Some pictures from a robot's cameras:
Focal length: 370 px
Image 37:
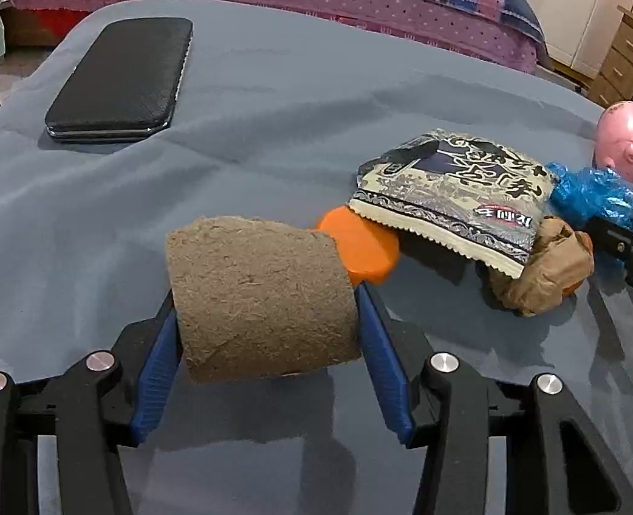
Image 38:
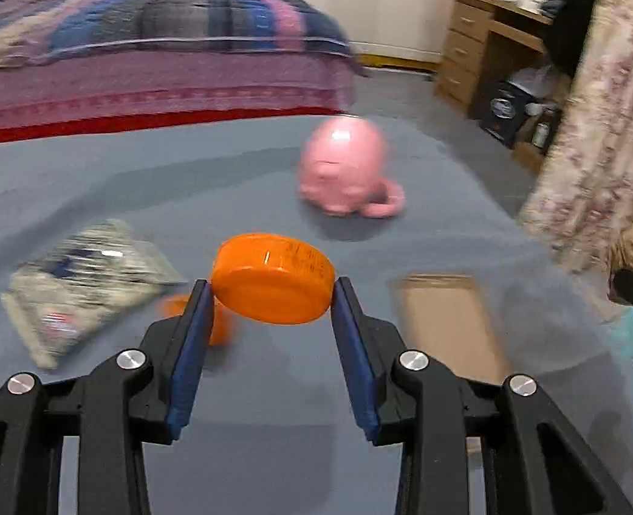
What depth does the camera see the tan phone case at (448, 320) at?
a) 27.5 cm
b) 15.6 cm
a
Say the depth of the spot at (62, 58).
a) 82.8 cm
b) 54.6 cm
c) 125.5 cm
a
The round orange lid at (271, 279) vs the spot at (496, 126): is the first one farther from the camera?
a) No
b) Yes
a
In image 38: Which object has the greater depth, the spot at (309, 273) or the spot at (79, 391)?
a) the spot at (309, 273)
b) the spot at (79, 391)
a
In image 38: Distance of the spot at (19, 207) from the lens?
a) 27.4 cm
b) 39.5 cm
a
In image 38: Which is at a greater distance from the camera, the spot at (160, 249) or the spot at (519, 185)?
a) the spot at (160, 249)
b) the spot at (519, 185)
b
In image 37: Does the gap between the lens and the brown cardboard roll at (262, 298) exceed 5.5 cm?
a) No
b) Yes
b
